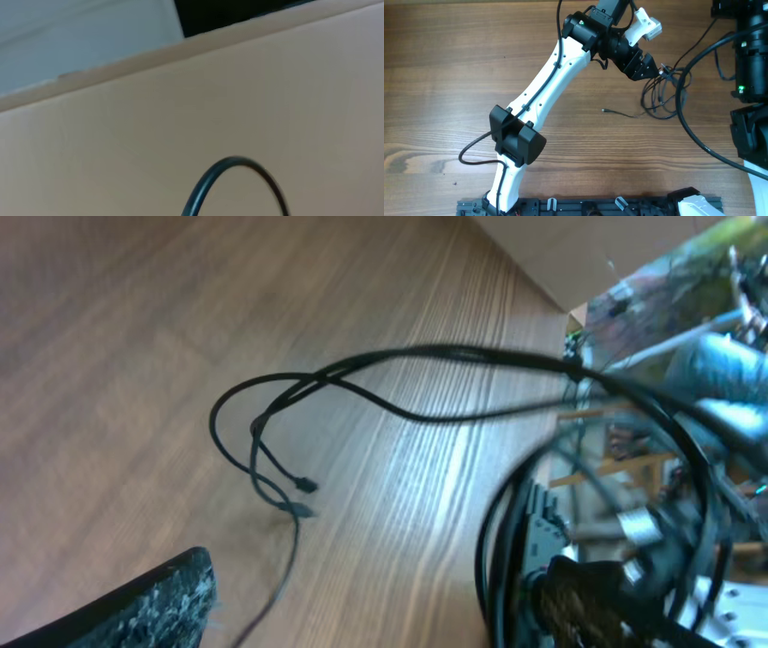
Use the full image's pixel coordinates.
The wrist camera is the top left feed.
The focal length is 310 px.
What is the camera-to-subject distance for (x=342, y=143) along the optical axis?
534 millimetres

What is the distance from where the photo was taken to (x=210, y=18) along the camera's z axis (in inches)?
85.00

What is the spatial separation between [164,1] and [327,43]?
1762 mm

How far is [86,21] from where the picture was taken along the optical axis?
2.15 m

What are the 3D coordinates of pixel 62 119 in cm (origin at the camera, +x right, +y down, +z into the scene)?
(-24.7, 2.2, 56.3)

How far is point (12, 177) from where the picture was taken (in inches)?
22.24

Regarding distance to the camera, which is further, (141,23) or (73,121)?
(141,23)

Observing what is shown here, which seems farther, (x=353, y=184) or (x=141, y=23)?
(x=141, y=23)

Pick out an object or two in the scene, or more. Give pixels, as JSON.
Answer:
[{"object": "black cord", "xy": [236, 162]}]

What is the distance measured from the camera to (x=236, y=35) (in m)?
0.55

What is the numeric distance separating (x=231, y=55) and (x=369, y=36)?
0.23 metres

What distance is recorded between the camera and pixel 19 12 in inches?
86.01

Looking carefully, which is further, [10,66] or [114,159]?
[10,66]

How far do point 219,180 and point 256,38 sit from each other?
259 mm

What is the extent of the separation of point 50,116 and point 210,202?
341mm

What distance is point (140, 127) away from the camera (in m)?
0.56

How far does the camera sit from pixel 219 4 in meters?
2.15

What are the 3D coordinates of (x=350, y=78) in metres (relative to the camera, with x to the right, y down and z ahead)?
(0.266, -0.049, 0.533)
